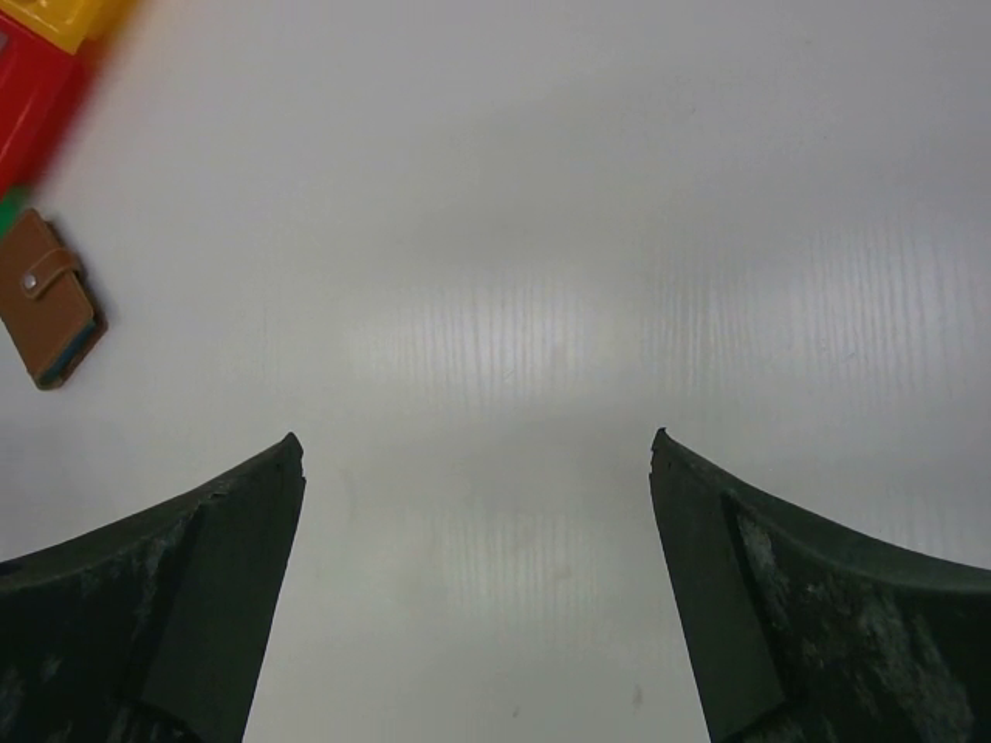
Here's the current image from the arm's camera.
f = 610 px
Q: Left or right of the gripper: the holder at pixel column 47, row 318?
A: left
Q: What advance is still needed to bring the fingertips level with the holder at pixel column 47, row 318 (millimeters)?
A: about 213 millimeters
